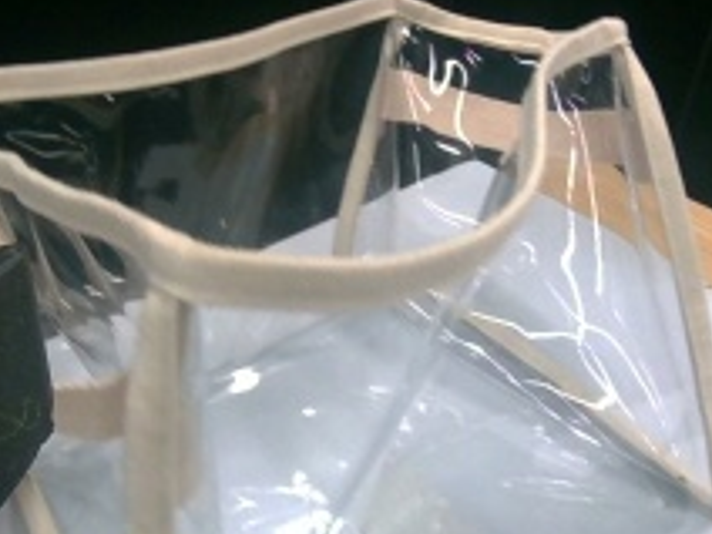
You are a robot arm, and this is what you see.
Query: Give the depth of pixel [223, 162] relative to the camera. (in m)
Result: Somewhere near 0.305 m.
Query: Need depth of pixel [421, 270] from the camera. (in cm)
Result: Close to 13.4 cm.
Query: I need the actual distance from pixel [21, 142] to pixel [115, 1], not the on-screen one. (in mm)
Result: Straight line: 484 mm.
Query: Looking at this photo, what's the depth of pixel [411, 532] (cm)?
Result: The camera is 30.6 cm from pixel [411, 532].
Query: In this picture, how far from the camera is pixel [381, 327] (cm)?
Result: Pixel [381, 327] sits about 40.3 cm away.
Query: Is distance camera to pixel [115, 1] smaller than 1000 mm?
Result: yep
